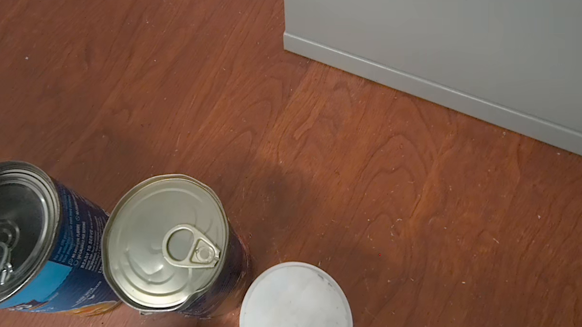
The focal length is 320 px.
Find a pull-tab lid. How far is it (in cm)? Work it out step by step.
Location: (167, 229)
Edge pixels: (162, 175), (168, 308)
Size in the image = √((168 - 162)² + (308 - 175)²) = 133 px
Actual size ≈ 7.1 cm
Distance from the camera = focal length × actual size / size in the image = 320 × 7.1 / 133 = 17.1 cm
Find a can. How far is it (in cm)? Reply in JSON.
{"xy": [11, 219], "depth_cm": 19.6}
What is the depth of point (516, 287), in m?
0.24
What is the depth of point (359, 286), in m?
0.26
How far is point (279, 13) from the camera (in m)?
0.36
